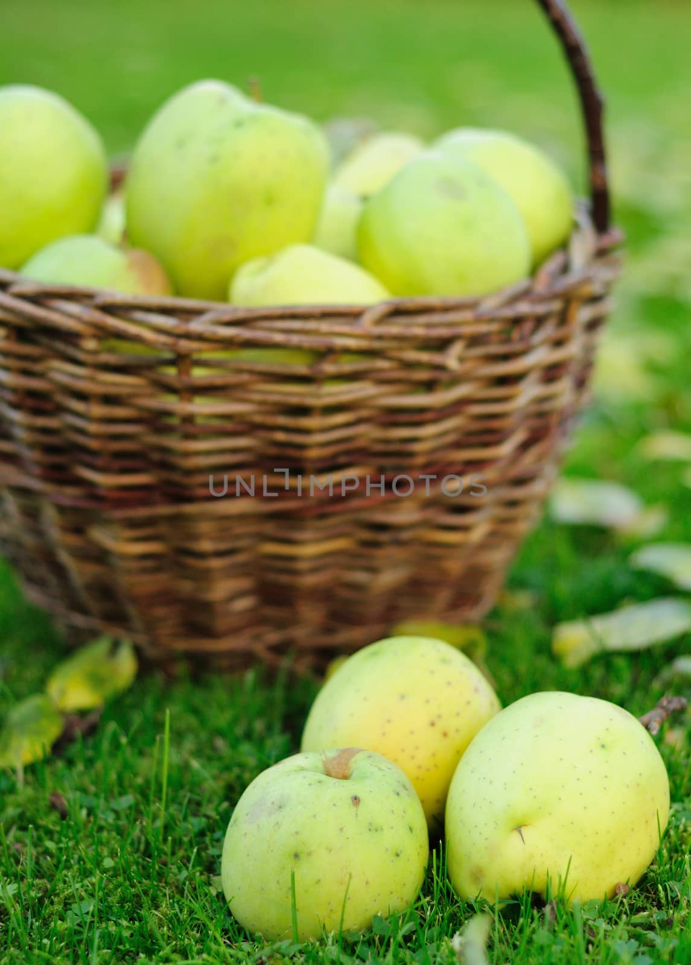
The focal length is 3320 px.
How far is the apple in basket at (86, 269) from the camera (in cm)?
148.7
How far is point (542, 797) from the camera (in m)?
1.341
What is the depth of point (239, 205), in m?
1.509
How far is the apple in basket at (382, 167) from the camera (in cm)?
163.8
